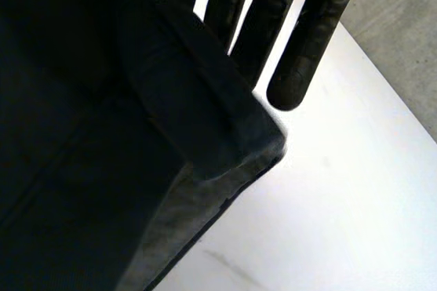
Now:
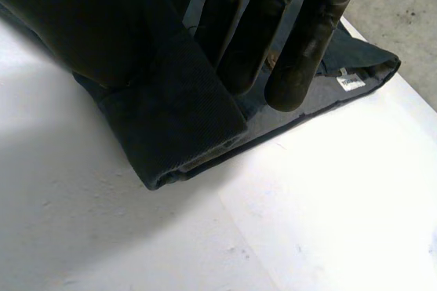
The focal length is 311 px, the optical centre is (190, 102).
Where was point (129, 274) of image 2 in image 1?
out of view
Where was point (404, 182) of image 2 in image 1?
out of view
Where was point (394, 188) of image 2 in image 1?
out of view
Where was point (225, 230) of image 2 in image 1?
out of view
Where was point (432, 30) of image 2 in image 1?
out of view
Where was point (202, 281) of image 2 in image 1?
out of view
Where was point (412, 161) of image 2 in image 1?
out of view
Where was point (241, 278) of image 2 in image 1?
out of view
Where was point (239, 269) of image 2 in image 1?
out of view
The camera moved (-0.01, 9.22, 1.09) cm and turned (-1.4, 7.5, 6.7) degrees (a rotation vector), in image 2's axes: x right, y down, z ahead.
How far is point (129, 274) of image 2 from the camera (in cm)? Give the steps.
In image 1: out of view, so can't triangulate
Depth ≈ 9.9 cm
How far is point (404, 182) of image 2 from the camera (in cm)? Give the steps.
In image 1: out of view, so can't triangulate
Depth ≈ 25.6 cm
